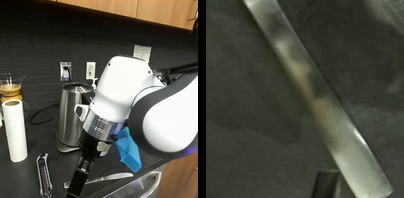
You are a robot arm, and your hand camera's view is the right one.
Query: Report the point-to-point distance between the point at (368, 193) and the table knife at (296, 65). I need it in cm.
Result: about 7.5 cm
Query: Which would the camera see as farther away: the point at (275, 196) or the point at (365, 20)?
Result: the point at (275, 196)
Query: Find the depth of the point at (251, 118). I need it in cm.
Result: about 19.0 cm
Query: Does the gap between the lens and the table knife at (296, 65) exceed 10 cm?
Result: yes
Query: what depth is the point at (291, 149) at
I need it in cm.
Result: about 19.9 cm
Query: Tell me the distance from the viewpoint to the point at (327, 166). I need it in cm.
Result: about 20.5 cm
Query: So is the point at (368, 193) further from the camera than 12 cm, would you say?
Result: yes
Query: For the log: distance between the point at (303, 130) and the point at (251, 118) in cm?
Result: about 2.2 cm
